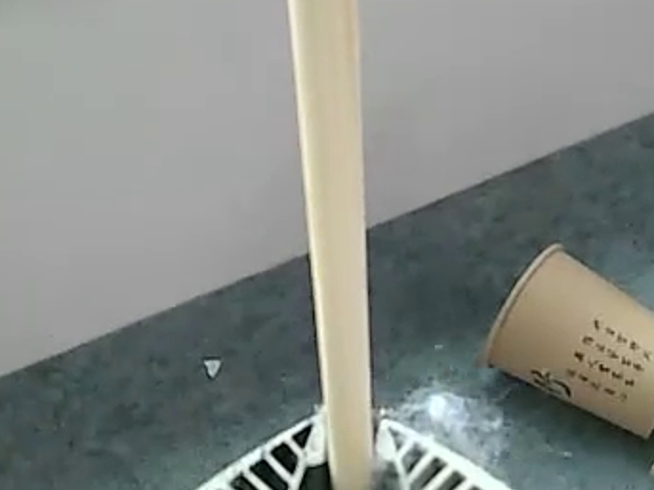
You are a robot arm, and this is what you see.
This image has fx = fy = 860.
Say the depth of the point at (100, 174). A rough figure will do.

487 mm.

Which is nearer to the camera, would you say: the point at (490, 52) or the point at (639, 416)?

The point at (639, 416).

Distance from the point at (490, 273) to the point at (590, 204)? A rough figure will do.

88 mm.

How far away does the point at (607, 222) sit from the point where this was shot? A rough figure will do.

536 mm.

